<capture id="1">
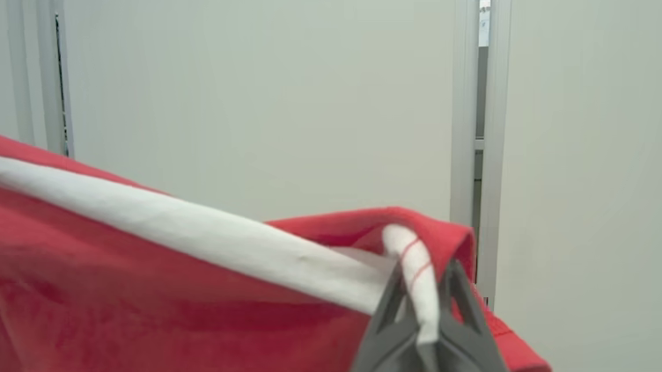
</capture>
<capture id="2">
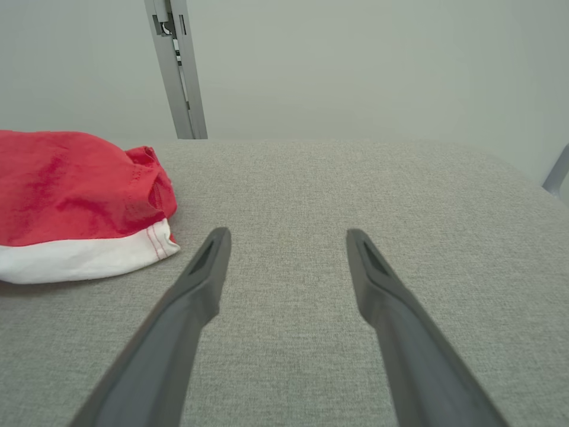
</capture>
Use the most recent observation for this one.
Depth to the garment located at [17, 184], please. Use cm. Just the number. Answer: 20.0
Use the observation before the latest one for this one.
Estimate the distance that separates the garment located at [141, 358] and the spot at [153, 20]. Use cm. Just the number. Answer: 95.7
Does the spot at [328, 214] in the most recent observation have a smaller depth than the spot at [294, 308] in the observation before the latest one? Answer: no
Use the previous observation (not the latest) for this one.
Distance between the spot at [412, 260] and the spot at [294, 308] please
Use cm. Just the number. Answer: 5.3
